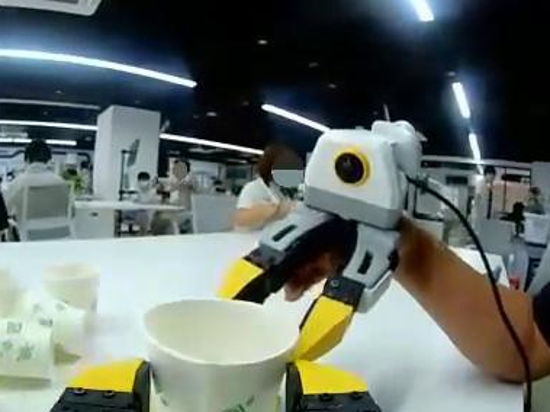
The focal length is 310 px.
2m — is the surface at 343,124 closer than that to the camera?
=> Nope
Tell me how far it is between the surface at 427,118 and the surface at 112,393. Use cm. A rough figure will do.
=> 567cm
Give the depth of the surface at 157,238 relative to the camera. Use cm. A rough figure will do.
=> 106cm
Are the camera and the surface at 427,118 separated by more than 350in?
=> Nope
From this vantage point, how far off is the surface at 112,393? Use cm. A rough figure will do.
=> 7cm
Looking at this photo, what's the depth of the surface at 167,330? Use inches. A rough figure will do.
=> 5in
